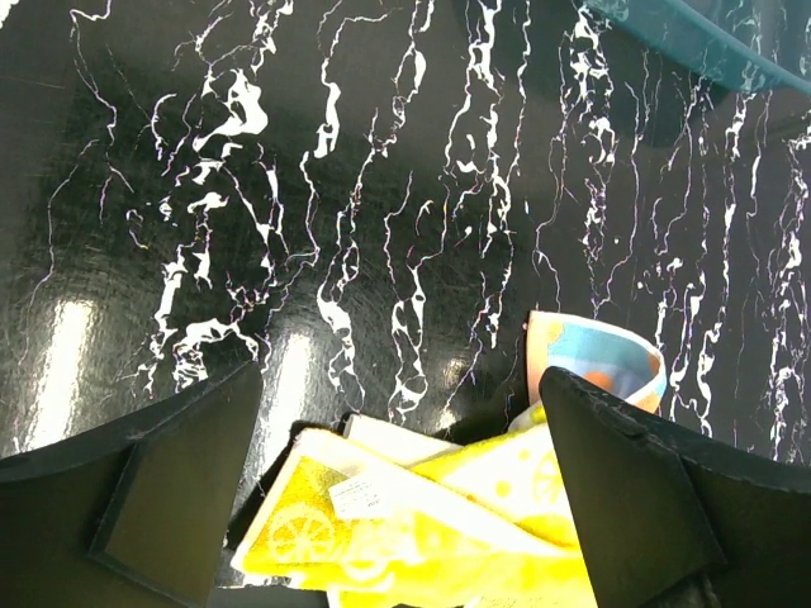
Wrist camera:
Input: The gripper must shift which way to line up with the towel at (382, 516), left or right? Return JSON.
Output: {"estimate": "left"}
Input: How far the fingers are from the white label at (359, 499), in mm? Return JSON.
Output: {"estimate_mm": 179}
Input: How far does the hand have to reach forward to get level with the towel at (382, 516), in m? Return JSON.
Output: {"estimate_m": 0.018}
